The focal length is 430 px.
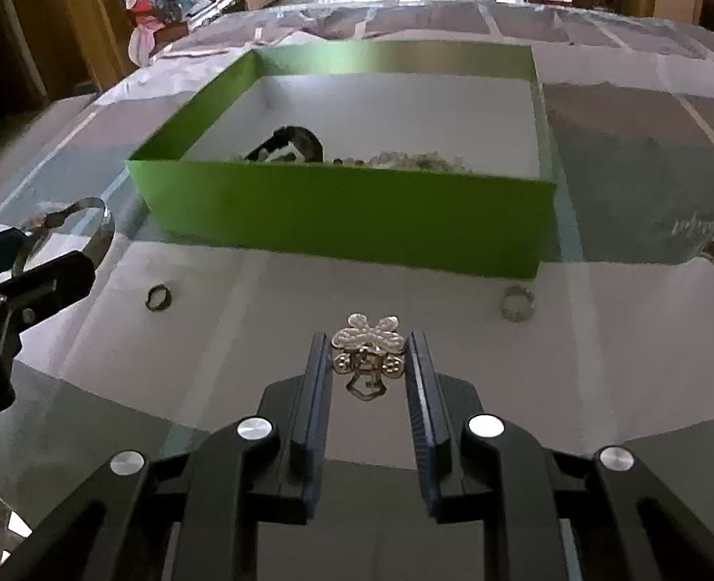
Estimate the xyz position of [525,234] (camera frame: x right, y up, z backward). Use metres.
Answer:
(0.090, 0.029, -0.218)

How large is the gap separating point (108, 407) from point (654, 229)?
15.09 inches

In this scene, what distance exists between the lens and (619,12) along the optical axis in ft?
5.925

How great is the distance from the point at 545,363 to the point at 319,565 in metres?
0.150

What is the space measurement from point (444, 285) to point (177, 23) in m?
3.168

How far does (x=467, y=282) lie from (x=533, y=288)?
41 mm

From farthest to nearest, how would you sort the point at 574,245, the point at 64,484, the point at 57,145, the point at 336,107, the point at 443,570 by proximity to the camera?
the point at 57,145 > the point at 336,107 > the point at 574,245 > the point at 64,484 > the point at 443,570

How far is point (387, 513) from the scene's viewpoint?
17.7 centimetres

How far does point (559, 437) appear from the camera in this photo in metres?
0.185

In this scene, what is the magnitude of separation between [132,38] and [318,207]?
3.271 m

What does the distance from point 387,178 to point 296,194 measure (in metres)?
0.057

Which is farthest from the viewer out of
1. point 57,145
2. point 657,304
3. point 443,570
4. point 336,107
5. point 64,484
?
point 57,145

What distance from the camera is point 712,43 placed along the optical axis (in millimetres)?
474

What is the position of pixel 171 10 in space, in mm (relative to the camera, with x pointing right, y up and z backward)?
(-1348, 1921, -2368)

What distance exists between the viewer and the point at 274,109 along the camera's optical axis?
41.9 centimetres

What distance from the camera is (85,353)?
0.253m

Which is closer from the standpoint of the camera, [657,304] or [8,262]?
[8,262]

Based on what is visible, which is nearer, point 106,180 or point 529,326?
point 529,326

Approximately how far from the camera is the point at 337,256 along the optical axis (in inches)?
10.91

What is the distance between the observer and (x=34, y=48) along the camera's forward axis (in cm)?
269.3

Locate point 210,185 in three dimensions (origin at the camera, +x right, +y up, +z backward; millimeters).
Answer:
(-93, 64, -256)

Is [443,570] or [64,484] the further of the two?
[64,484]

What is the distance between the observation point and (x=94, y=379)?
0.785ft
